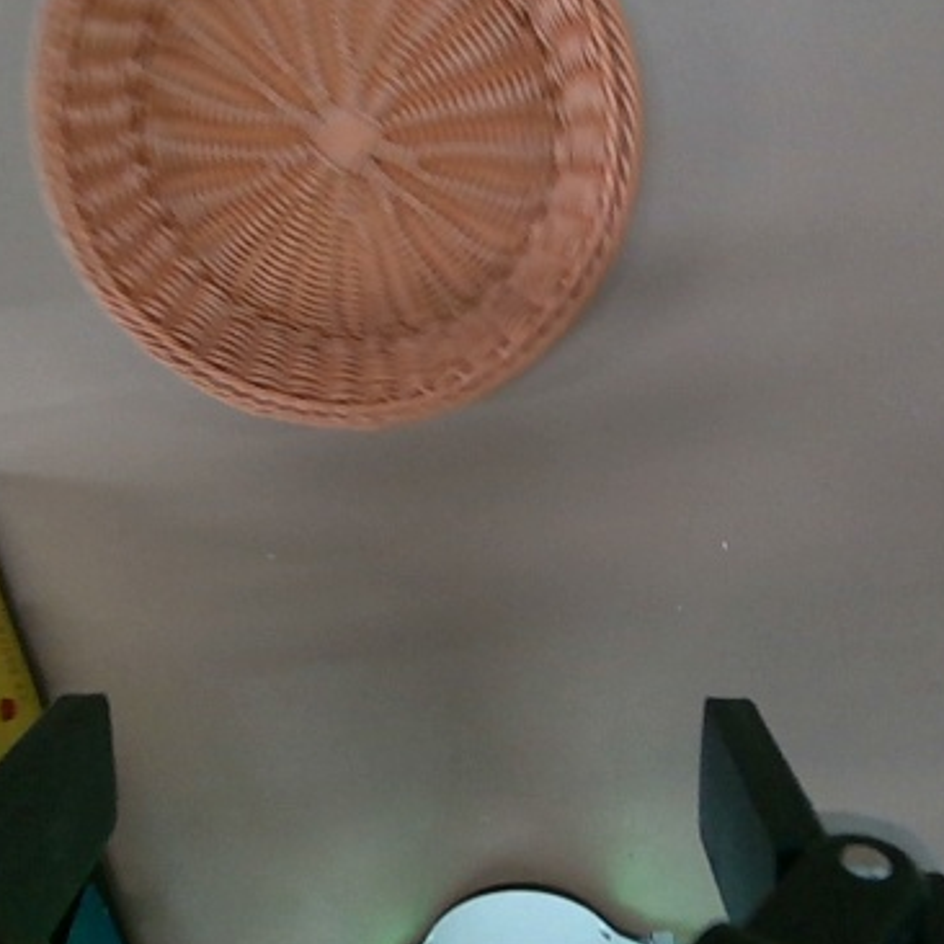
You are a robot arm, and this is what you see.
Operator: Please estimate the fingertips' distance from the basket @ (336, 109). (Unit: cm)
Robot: Straight-line range from the fingertips to the basket @ (336, 109): 41.4 centimetres.
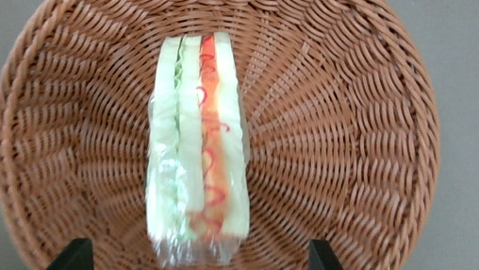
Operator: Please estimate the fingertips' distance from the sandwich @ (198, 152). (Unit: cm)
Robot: Straight-line range from the fingertips to the sandwich @ (198, 152): 4.6 centimetres.
